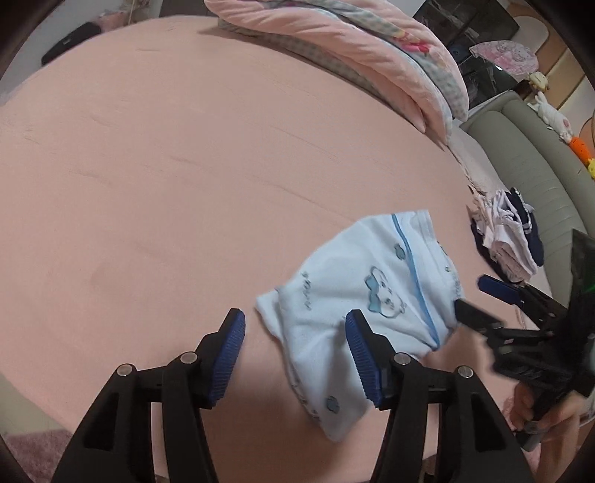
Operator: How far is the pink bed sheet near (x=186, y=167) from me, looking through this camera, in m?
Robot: 0.196 m
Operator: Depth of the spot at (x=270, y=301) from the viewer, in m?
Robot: 0.158 m
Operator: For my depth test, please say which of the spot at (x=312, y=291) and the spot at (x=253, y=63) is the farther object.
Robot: the spot at (x=253, y=63)
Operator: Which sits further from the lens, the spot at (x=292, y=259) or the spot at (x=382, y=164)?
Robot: the spot at (x=382, y=164)
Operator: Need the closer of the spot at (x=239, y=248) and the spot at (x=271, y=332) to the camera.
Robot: the spot at (x=271, y=332)
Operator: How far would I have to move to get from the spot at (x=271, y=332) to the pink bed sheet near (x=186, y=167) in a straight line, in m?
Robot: 0.170 m
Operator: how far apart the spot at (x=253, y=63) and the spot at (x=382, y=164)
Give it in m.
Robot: 0.375 m
